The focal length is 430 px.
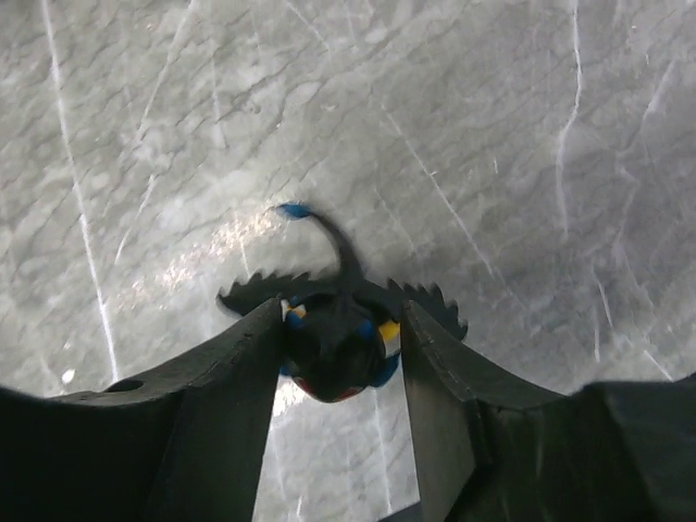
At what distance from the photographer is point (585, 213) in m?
0.180

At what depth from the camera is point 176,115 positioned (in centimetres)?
19.2

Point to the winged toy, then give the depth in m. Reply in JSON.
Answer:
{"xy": [337, 347], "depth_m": 0.153}

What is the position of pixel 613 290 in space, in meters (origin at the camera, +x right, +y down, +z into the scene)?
(0.111, 0.014, 0.182)

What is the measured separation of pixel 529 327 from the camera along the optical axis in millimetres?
187

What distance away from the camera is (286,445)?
20.4 centimetres

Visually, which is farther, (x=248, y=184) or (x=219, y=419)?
(x=248, y=184)

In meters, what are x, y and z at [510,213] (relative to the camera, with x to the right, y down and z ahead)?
(0.066, -0.019, 0.183)

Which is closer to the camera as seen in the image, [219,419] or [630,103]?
[219,419]

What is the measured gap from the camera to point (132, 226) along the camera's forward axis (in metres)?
0.200

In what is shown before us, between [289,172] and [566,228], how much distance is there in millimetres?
122

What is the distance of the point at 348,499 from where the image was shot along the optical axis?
204 millimetres

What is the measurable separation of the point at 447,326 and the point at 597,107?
4.35 inches

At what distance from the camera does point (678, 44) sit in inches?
6.68

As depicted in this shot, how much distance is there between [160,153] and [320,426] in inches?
5.77

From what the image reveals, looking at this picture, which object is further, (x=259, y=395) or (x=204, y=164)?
(x=204, y=164)

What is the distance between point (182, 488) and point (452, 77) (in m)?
0.173

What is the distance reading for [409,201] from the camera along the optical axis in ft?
0.611
